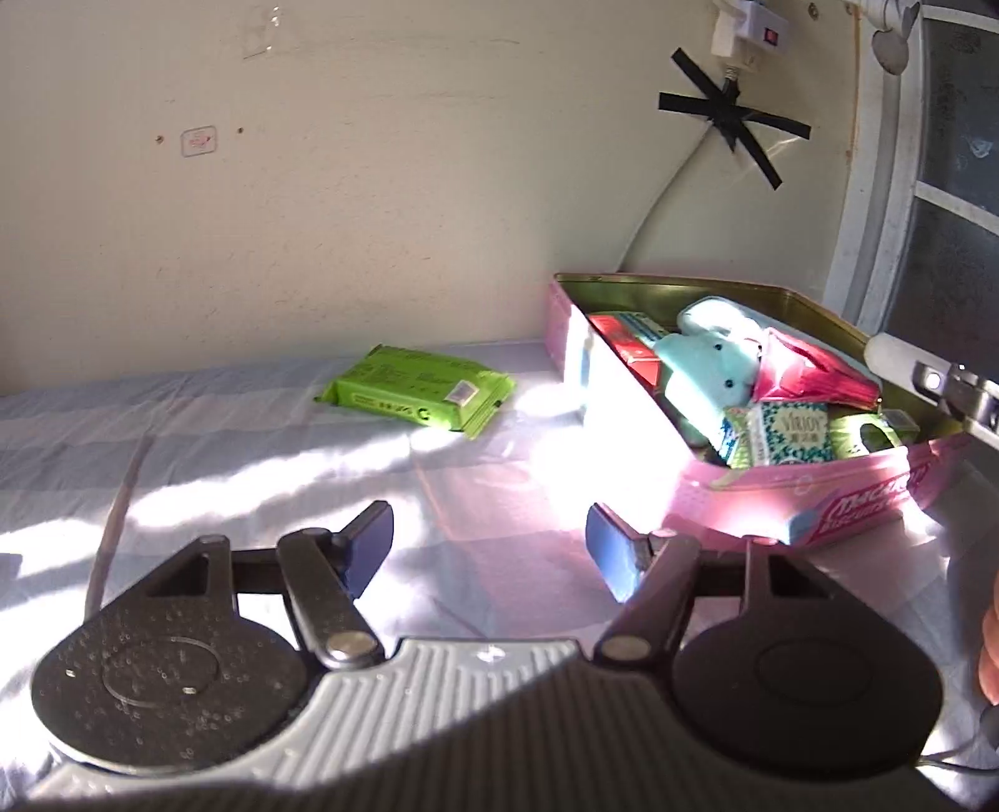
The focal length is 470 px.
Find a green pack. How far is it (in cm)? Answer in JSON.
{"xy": [411, 385], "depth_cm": 33.0}
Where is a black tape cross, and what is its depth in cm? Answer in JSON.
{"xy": [719, 108], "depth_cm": 36.7}
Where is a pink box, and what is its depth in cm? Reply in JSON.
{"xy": [650, 478], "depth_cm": 21.8}
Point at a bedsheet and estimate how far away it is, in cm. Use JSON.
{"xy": [112, 475], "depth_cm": 25.5}
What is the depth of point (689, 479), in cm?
18.7
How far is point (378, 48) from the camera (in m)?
0.291
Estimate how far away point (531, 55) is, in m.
0.320
